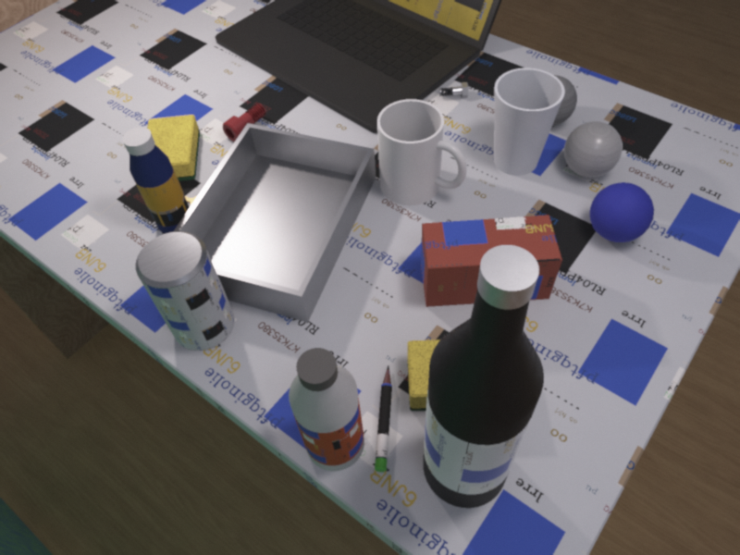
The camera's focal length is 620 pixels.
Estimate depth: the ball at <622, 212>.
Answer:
65.7cm
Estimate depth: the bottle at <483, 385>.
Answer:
37.5cm
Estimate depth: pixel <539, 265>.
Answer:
61.3cm
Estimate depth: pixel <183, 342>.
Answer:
63.4cm
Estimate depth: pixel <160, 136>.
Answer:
80.6cm
